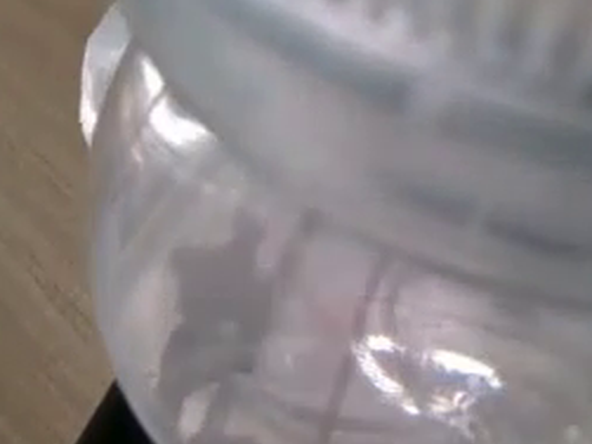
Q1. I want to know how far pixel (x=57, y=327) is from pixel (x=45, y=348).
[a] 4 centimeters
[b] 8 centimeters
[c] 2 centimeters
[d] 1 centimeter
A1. [d] 1 centimeter

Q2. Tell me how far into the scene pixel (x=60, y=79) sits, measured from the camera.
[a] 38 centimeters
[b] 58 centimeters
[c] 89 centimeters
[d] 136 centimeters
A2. [a] 38 centimeters

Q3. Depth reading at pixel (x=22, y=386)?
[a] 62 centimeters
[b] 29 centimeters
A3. [b] 29 centimeters

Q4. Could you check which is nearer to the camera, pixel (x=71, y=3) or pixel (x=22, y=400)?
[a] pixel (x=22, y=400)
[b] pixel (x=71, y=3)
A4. [a] pixel (x=22, y=400)

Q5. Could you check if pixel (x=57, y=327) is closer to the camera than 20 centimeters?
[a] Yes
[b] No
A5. [b] No

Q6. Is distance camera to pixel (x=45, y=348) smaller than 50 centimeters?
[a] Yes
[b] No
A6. [a] Yes

